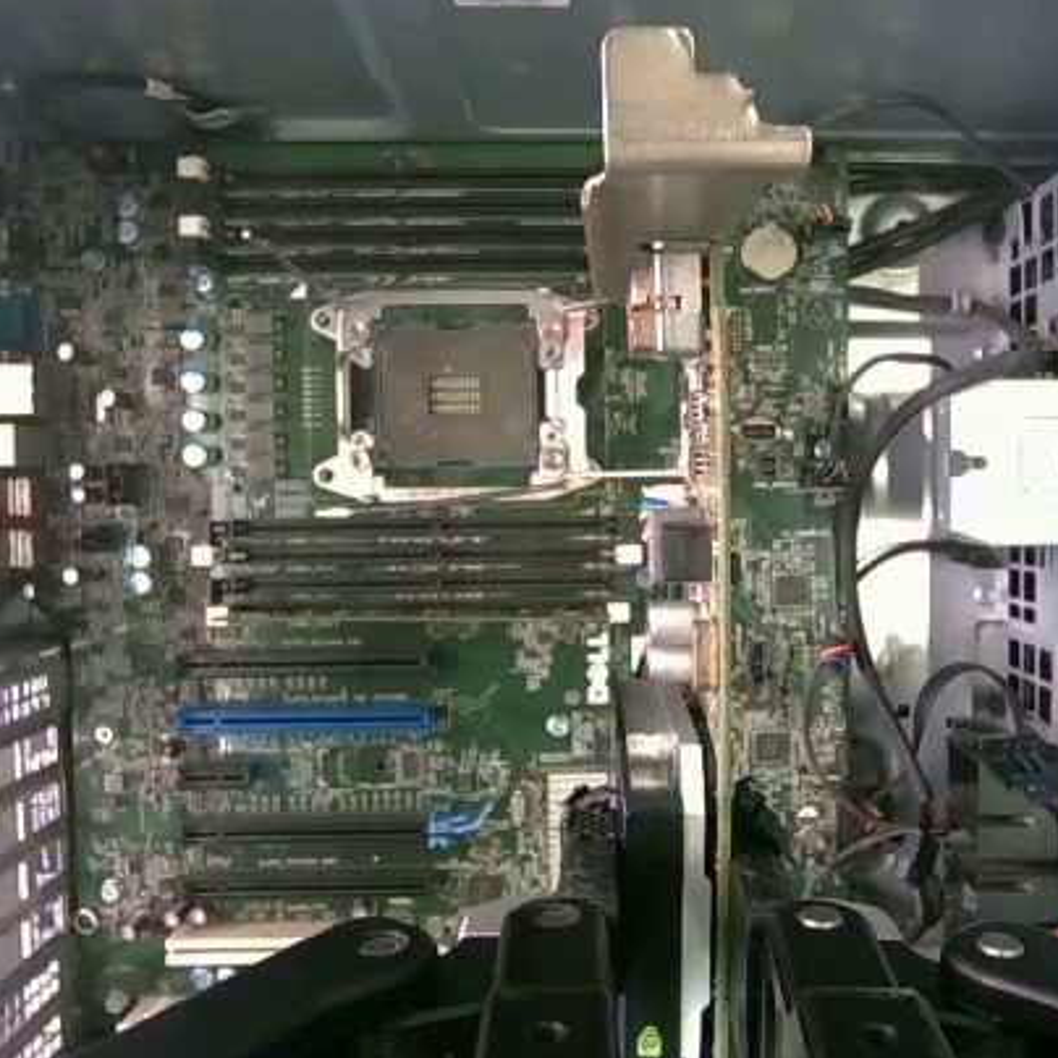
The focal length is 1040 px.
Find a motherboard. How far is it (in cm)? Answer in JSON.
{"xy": [383, 498], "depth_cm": 37.2}
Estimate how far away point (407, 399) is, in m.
0.371
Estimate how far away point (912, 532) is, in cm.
39.5
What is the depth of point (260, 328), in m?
0.366
